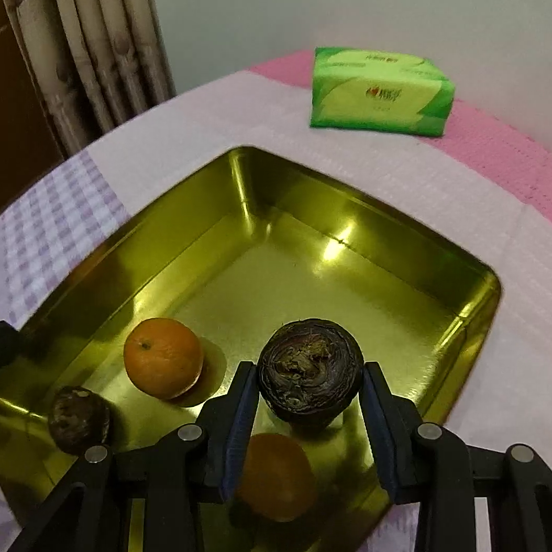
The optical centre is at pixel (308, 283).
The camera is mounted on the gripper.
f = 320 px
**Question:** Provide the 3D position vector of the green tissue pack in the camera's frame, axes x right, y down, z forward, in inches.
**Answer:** (2.5, -6.8, 9.5)

